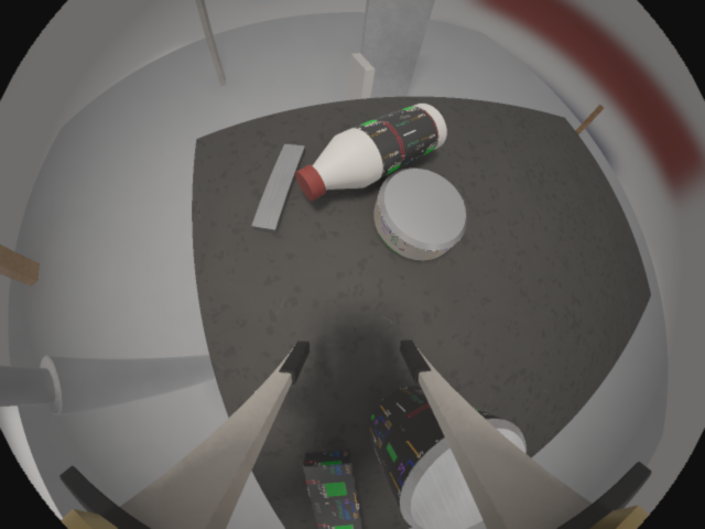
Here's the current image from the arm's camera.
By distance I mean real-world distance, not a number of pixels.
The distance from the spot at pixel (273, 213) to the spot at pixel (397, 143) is 13.0cm.
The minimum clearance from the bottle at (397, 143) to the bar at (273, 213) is 1.5cm.
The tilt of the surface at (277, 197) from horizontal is 0 degrees.
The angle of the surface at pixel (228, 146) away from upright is 90 degrees.
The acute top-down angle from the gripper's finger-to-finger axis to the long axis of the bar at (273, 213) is 80 degrees.
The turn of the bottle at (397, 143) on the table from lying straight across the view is 38 degrees.
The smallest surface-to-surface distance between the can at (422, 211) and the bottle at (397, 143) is 0.6cm.
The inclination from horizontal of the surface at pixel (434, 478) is 0 degrees.
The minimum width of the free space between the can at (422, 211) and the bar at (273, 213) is 8.5cm.
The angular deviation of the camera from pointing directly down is 18 degrees.
